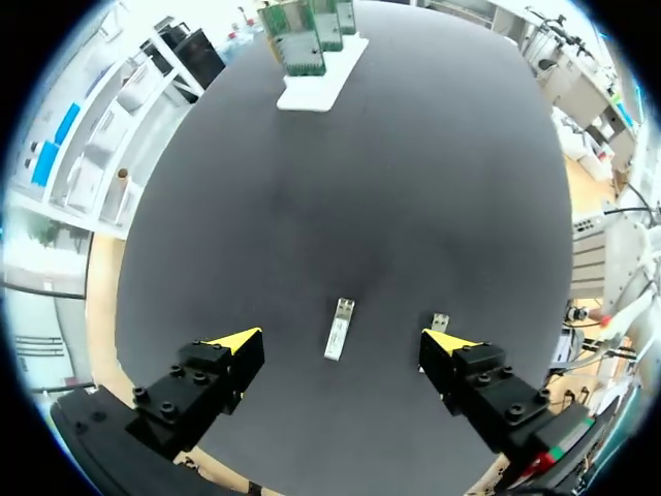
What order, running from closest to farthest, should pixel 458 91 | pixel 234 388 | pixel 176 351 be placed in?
pixel 234 388, pixel 176 351, pixel 458 91

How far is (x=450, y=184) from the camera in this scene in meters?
0.199

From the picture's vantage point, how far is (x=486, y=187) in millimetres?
194

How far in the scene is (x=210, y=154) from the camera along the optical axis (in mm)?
244

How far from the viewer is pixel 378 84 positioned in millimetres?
235

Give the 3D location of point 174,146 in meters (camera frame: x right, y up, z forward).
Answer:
(-0.294, 0.188, 0.264)

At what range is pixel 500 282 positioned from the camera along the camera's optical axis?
0.175 m

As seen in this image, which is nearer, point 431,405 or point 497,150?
point 431,405

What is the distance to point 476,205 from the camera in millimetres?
192

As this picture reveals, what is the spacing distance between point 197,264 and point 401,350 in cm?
23.7

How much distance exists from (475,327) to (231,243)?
263 millimetres

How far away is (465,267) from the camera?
0.600 feet

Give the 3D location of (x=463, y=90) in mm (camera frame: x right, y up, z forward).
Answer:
(187, 249, 223)

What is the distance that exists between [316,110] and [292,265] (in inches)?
7.80

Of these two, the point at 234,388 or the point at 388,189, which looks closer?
the point at 234,388

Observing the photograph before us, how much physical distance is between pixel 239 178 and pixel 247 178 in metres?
0.012

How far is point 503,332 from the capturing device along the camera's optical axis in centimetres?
16.5

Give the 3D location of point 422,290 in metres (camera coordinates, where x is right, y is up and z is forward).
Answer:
(0.074, -0.034, 0.184)

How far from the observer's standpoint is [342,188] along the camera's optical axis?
0.690ft

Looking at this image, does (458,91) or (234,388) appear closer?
(234,388)

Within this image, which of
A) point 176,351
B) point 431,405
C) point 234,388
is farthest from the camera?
point 176,351

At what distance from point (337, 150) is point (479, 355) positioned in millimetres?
225

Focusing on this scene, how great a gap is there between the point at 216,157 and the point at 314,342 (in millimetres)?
263
